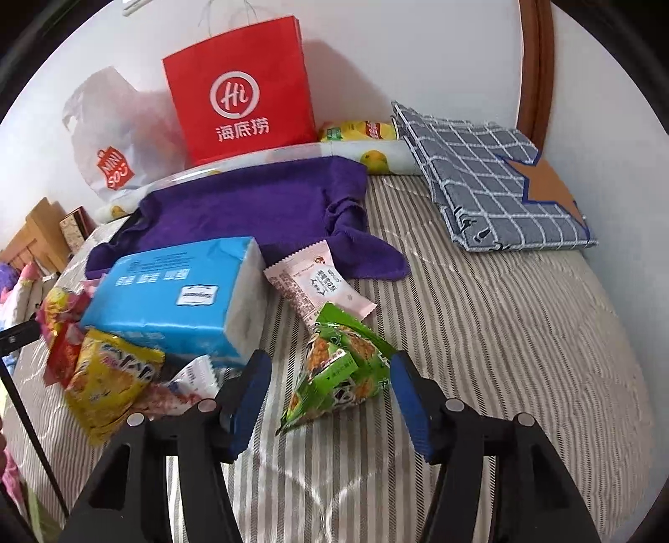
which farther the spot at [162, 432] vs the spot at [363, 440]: the spot at [363, 440]
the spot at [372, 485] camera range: 4.5 inches
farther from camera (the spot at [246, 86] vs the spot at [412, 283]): the spot at [246, 86]
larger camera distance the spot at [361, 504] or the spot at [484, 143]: the spot at [484, 143]
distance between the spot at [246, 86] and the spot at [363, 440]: 17.9 inches
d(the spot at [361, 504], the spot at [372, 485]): 0.5 inches
